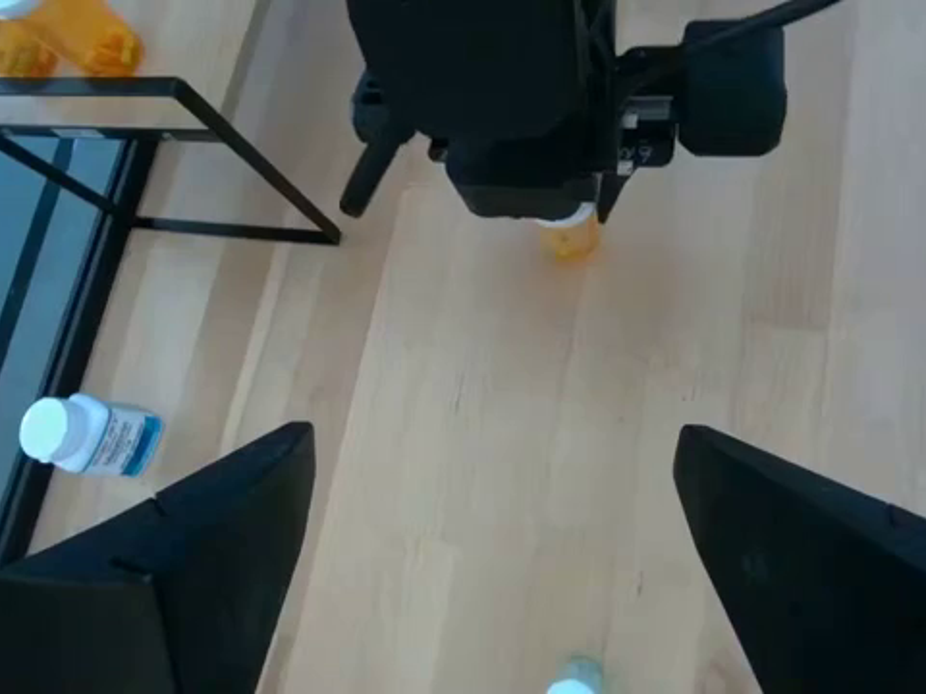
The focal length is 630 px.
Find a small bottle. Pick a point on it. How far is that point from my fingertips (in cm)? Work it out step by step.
Where the fingertips would meet: at (495, 461), depth: about 11.0 cm
Small bottle: at (87, 434), depth: about 41.2 cm
Forward = object depth - fingertip depth = 41.2 - 11.0 = 30.2 cm
Right of the fingertips: about -24.2 cm
Down from the fingertips: about 3.5 cm
Total distance = sqrt(forward^2 + right^2 + down^2) = sqrt(30.2^2 + (-24.2)^2 + 3.5^2) = 38.9 cm
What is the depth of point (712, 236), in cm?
38.6
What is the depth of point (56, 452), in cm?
39.7
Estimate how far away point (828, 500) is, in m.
0.074
